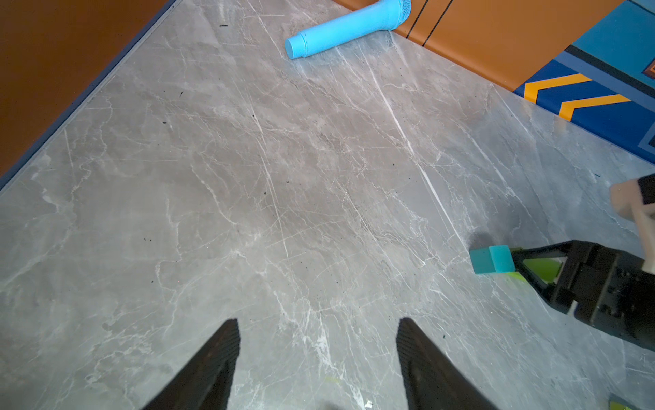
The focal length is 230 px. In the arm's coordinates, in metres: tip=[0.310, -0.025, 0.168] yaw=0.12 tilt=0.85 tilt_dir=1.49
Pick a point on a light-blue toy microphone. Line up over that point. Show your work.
Light-blue toy microphone: pixel (385, 14)
Going straight down, the gripper lands at: (283, 310)
Offset right in the picture: about 0.142 m
Offset up in the picture: about 0.407 m
Picture right, in the arm's axes = (cos(yaw), sin(yaw)) = (cos(0.12), sin(0.12)) = (0.993, 0.120)
Picture up, in the arm's axes = (-sin(yaw), cos(yaw)) = (-0.120, 0.993)
Move = offset right * picture right + offset up * picture up = 0.142 * (0.993, 0.120) + 0.407 * (-0.120, 0.993) = (0.092, 0.421) m
Goal = tip + move = (0.310, -0.025) + (0.092, 0.421) = (0.402, 0.396) m
Length of the move = sqrt(0.092^2 + 0.421^2) = 0.431 m
Lined up before moving (within 0.02 m)? 0.431 >= 0.02, so no
